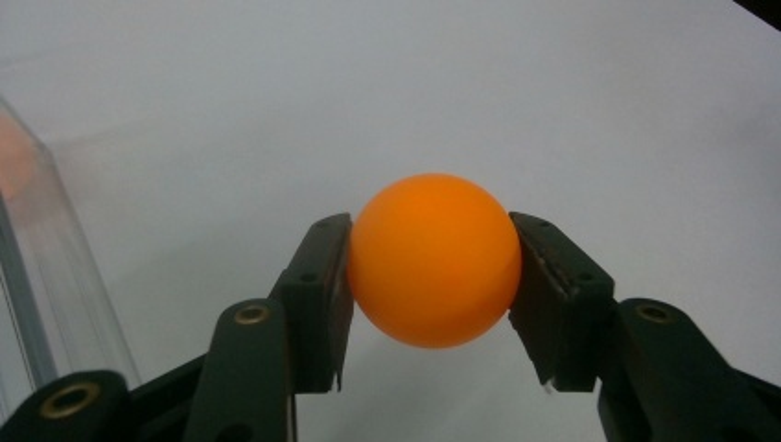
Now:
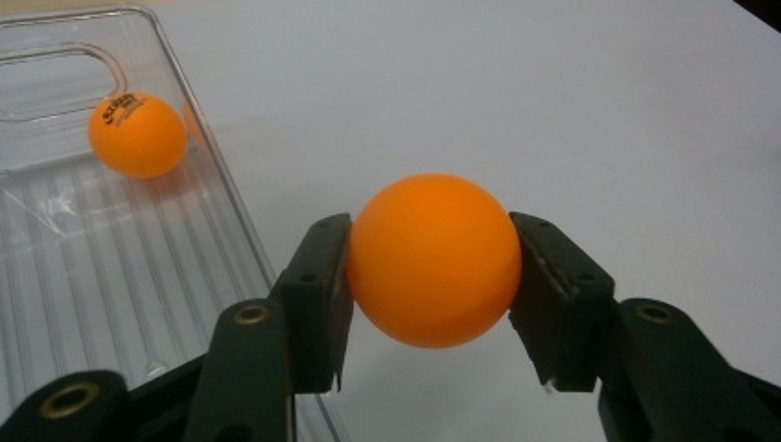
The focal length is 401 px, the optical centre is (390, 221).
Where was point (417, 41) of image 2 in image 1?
[339, 22]
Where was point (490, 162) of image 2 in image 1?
[422, 159]
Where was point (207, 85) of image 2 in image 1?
[74, 86]
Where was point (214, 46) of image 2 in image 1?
[86, 38]
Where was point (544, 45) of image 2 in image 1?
[485, 21]
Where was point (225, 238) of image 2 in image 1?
[87, 276]
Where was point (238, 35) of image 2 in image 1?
[118, 24]
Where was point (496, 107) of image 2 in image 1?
[430, 94]
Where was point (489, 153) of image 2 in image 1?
[420, 148]
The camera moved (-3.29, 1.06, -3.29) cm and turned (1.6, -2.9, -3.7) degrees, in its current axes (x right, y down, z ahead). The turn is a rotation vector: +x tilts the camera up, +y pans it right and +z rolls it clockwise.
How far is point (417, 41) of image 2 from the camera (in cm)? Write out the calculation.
Match in image 1: (339, 22)
Lens distortion: small
Without the rotation = (339, 22) rotated by (-1.6, 2.9, 3.7) degrees = (372, 34)
Shift in x = 372 − 417 = -45 px
Pixels from centre = 372 − 390 = -18 px
Depth = (focal length × move right − pixels from centre × move ahead) ÷ shift = (401 × (-3.29) − (-18) × (-3.29)) ÷ (-45) = (-1319.29 − 59.22) ÷ (-45) = -1378.51 ÷ (-45) = 30.6 cm
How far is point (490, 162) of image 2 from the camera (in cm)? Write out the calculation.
Match in image 1: (422, 159)
Lens distortion: small
Without the rotation = (422, 159) rotated by (-1.6, 2.9, 3.7) degrees = (446, 173)
Shift in x = 446 − 490 = -44 px
Pixels from centre = 446 − 390 = 56 px
Depth = (focal length × move right − pixels from centre × move ahead) ÷ shift = (401 × (-3.29) − 56 × (-3.29)) ÷ (-44) = (-1319.29 − (-184.24)) ÷ (-44) = -1135.05 ÷ (-44) = 25.8 cm
